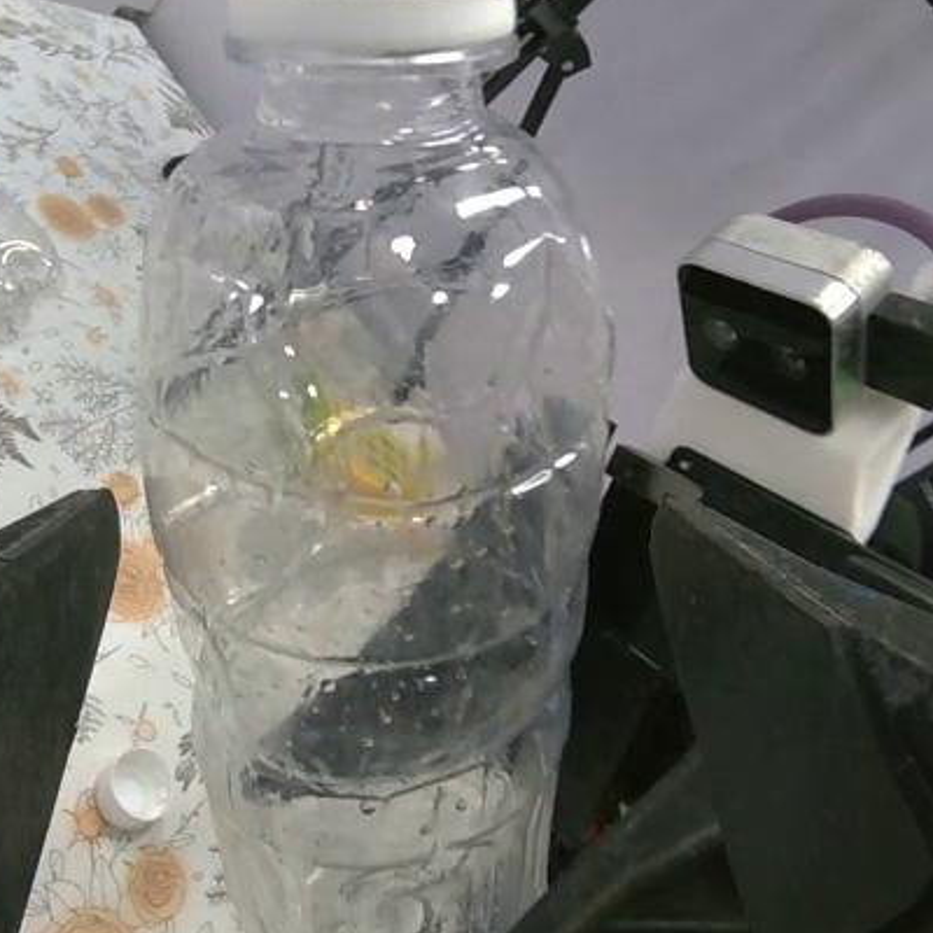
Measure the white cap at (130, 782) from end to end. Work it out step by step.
Actual span ≈ 3.2 cm
Edge pixels: (128, 752), (134, 829)
Span in the image = √((134 − 128)² + (829 − 752)²) = 77 px
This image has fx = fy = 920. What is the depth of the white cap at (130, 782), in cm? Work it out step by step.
Depth = focal length × actual span / span in the image = 920 × 3.2 / 77 = 38.2 cm
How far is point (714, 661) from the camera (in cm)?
12.1
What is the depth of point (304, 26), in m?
0.092
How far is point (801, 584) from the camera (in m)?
0.103
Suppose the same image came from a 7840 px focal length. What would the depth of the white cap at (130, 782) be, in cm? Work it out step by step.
Depth = focal length × actual span / span in the image = 7840 × 3.2 / 77 = 325.8 cm
